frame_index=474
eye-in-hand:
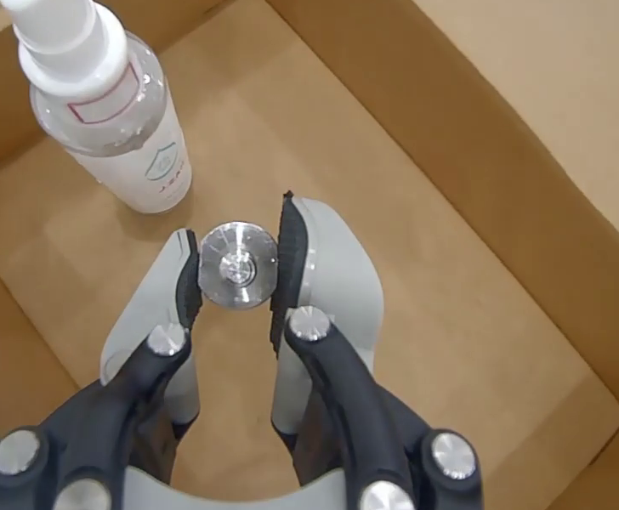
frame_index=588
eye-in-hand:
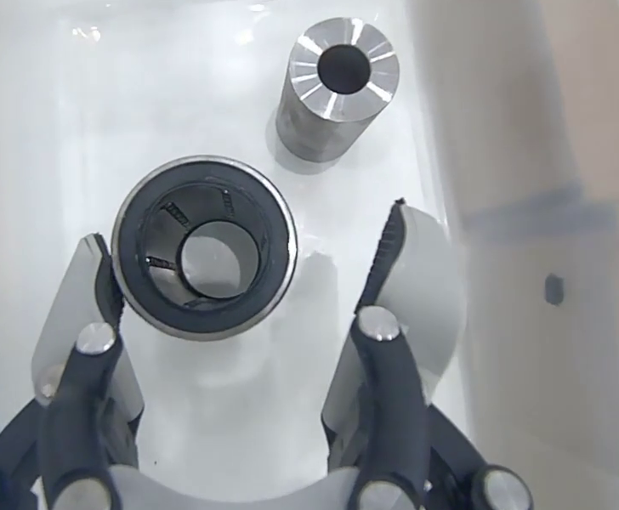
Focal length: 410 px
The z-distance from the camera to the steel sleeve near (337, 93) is 136 mm.
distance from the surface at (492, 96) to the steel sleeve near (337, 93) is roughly 62 mm
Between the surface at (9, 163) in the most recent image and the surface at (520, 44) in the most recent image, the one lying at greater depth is the surface at (9, 163) in the most recent image.
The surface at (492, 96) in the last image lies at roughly 155 mm from the camera.
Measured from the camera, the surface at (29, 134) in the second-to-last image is 183 mm away.
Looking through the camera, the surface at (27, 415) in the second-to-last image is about 135 mm away.
